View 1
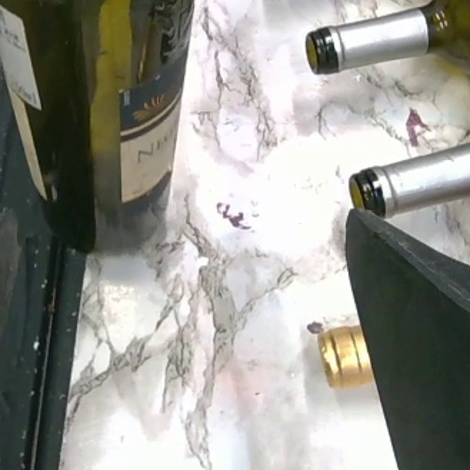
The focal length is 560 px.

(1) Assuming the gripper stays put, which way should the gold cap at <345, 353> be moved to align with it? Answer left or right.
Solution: left
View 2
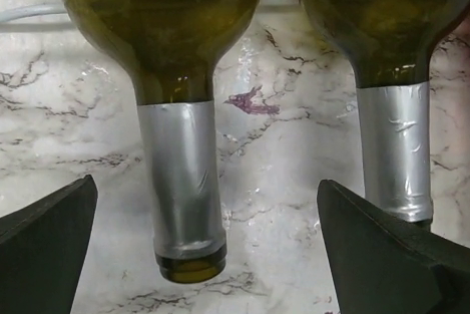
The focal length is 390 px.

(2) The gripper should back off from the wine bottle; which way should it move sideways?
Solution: right
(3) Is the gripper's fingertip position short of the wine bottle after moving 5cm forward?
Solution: No
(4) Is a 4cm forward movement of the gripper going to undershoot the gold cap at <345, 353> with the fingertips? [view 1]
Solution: No
